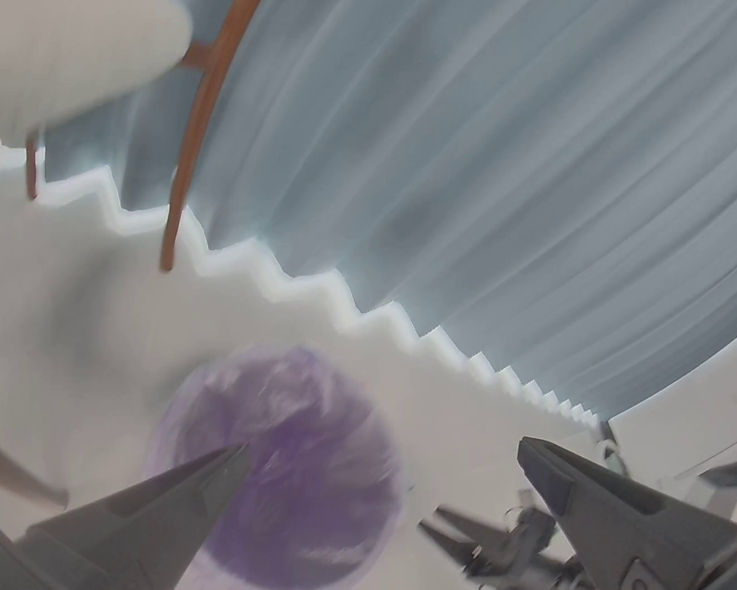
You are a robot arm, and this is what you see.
What's the distance from my viewpoint to the spot at pixel (629,402)? In millimeters, please. No need to be exact. -> 1388
What's the distance from my viewpoint to the spot at pixel (278,335)? In millimeters, please. No need to be exact. -> 589
What's the distance from my viewpoint to the spot at pixel (429,448)? In millimeters, please. No need to be exact. -> 660
What's the distance from my viewpoint to the spot at pixel (565,156)? In millimeters, please. No need to be exact. -> 522
